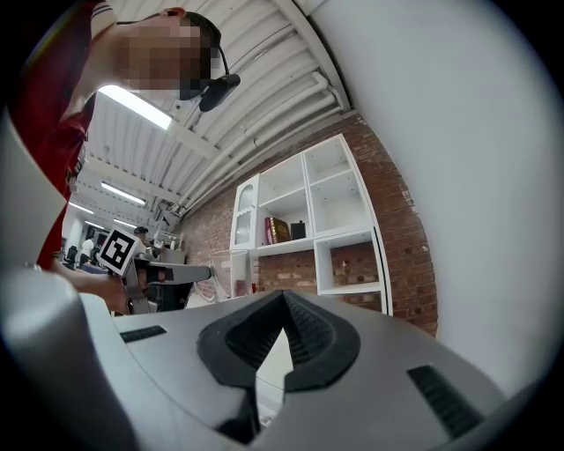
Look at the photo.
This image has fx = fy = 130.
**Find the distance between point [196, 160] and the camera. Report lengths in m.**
Approximately 2.064 m

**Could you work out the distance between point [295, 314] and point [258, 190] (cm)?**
Approximately 104.5 cm

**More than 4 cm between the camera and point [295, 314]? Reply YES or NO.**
YES

